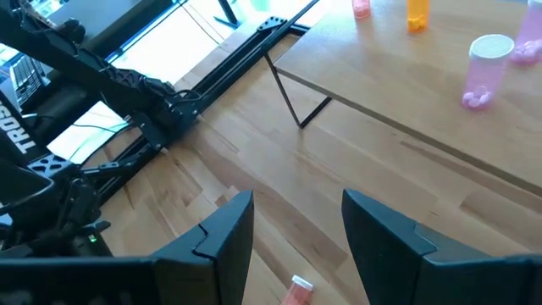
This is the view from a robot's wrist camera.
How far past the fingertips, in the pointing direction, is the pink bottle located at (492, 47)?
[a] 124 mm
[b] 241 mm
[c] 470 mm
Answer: a
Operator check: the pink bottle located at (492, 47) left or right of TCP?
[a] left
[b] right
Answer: b
